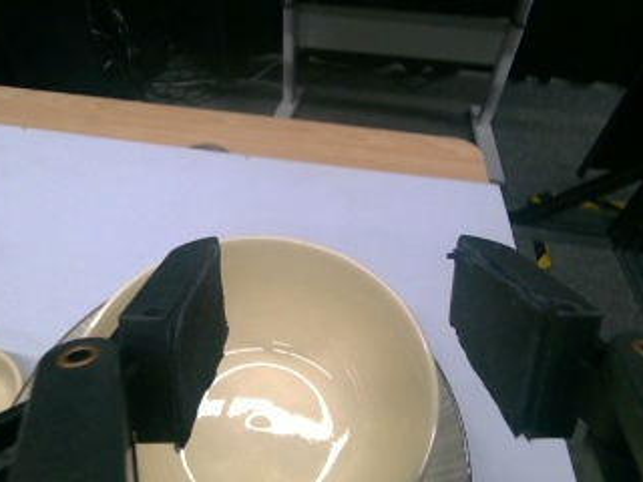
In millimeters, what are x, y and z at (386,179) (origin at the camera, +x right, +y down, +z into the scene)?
(51, -49, 349)

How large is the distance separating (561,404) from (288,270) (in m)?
0.129

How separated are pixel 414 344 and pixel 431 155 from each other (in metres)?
0.281

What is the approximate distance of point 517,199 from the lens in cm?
138.7

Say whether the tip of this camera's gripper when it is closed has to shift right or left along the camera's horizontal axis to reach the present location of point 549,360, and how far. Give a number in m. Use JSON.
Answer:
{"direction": "right", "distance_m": 0.033}

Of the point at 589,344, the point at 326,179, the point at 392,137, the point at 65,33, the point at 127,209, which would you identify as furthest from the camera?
the point at 65,33

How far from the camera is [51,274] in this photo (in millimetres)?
258

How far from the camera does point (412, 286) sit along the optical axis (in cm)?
27.5

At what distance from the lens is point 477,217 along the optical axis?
1.069 ft

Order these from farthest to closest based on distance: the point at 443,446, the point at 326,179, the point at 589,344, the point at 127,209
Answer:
the point at 326,179 > the point at 127,209 > the point at 443,446 > the point at 589,344

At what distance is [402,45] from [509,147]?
530mm

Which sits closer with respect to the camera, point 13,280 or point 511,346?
point 511,346

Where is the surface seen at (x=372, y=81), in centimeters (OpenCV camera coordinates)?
(21.9, -69.2, 190.0)

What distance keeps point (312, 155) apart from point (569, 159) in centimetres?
148.7

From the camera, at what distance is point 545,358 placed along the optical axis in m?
0.070

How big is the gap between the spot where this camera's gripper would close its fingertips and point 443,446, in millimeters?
107

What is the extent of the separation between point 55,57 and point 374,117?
1130mm

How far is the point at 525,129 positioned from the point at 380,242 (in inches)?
64.87

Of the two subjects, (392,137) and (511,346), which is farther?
(392,137)

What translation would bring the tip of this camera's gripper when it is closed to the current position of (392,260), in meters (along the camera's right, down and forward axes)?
(0.043, 0.004, 0.177)

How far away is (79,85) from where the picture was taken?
147.3 centimetres

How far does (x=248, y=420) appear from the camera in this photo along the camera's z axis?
192 mm

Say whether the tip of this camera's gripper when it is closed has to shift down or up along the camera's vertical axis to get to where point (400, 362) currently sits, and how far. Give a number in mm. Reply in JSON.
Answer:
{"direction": "down", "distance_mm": 37}

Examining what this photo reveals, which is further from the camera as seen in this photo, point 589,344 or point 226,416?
point 226,416

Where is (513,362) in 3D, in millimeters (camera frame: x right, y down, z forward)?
(33, 21, 77)

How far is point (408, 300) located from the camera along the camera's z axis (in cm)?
26.7

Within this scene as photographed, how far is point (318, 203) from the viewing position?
0.324m
